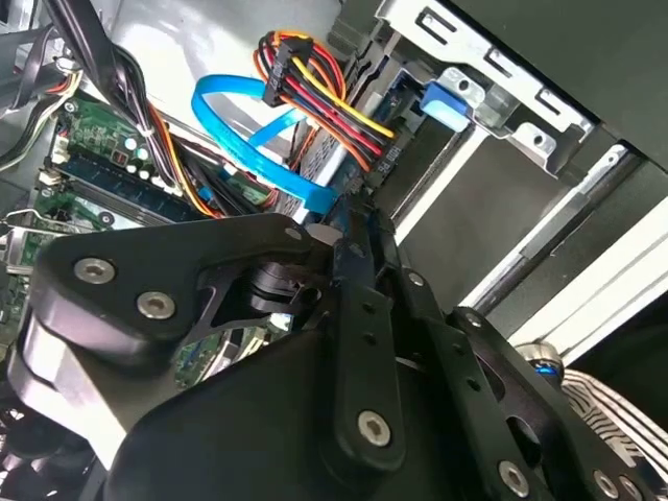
**Question:** I want the one farther from the camera, the surface at (43,212) or the surface at (293,307).
**Answer:** the surface at (43,212)

**Question:** what's the real distance the surface at (176,194) to the surface at (43,212)
Roughly is fine.
**Answer:** 110 millimetres

**Question:** What's the depth of the surface at (587,112) in this frame? Roughly is fine.
**Answer:** 132 millimetres

**Question:** What is the distance between the camera and the surface at (395,89)? Roughly is fine.
**Answer:** 153 millimetres

**Question:** Depth-wise, the surface at (203,165) or the surface at (185,232): which comes first?
**Answer:** the surface at (185,232)

